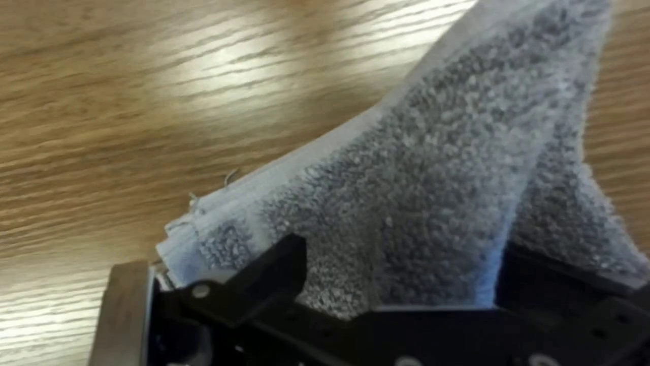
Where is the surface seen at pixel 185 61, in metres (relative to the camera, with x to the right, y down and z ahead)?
(-0.057, -0.050, 0.150)

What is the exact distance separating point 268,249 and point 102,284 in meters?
0.092

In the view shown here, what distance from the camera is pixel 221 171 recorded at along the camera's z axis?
15.3 centimetres

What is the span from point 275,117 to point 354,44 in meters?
0.041

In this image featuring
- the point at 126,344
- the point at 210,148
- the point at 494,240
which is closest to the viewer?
the point at 126,344

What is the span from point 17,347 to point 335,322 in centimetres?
17.5

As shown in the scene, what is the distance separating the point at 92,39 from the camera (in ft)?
0.505

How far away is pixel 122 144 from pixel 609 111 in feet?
0.620

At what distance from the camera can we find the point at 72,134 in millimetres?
159

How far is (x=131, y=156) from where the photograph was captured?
156 millimetres

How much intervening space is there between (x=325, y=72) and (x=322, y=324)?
0.096 m

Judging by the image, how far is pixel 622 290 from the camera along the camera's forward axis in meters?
0.098

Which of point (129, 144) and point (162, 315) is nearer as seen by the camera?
point (162, 315)

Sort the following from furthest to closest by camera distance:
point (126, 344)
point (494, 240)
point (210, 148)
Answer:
point (210, 148), point (494, 240), point (126, 344)

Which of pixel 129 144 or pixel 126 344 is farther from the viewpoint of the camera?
pixel 129 144

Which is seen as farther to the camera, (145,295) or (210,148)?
(210,148)

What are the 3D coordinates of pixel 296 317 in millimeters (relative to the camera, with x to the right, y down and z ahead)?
(-7, 31, 86)

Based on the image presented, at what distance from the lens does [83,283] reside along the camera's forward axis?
0.165 m

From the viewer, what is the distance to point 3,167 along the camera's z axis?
0.537 ft

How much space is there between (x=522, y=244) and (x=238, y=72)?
125mm

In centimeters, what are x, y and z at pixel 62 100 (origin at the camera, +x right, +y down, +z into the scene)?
(-11.2, -3.5, 15.8)

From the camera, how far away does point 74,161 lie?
160 mm

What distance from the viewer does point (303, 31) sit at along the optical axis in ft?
0.467
